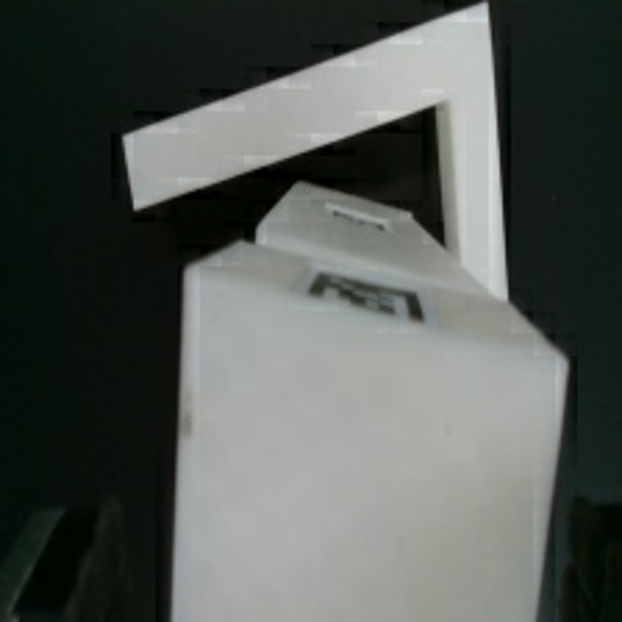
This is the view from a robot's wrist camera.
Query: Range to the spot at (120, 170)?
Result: 10 inches
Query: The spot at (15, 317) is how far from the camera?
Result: 10 inches
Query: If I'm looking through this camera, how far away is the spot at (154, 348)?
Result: 10 inches
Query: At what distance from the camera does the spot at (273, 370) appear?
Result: 3 inches
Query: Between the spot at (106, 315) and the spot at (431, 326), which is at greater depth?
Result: the spot at (106, 315)
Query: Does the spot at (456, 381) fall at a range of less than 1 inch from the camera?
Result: nope
